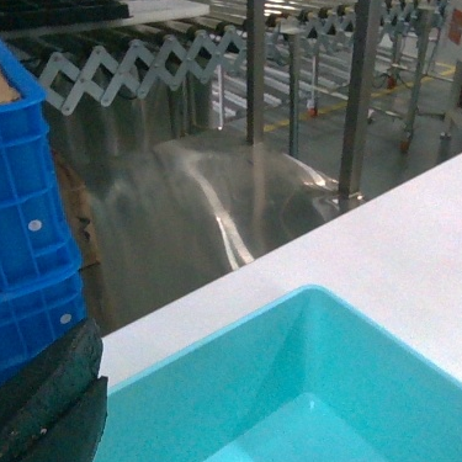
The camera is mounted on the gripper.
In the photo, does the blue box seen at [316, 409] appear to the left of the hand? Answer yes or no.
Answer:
no
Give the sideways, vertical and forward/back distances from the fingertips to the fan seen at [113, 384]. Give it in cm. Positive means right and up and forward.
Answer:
not in this picture
